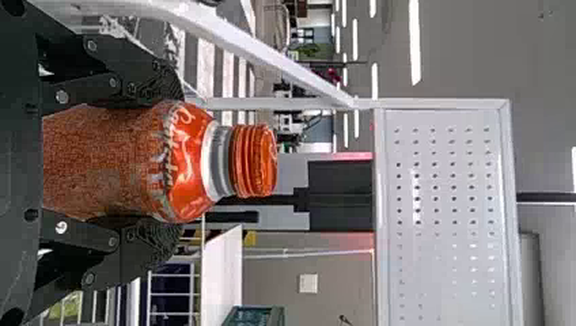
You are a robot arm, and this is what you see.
Checking: how far is the spot at (340, 218) from my camera right now? In meters, please. -> 1.35 meters
is the spot at (540, 45) nearer to camera compared to the spot at (379, 167) -> no
Straight-line distance, the spot at (481, 84) to the spot at (404, 227)? In meters, please. -> 2.71 meters
